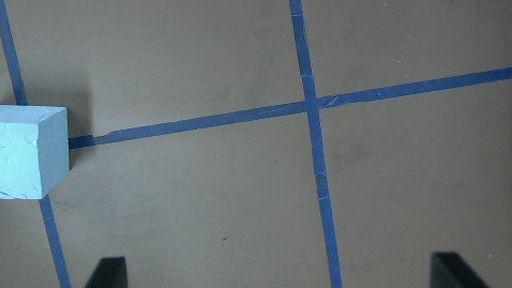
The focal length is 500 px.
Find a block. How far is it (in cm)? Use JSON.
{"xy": [14, 145], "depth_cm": 37.2}
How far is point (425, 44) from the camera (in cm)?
40.8
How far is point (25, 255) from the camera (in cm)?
45.4
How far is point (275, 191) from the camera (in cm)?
43.5
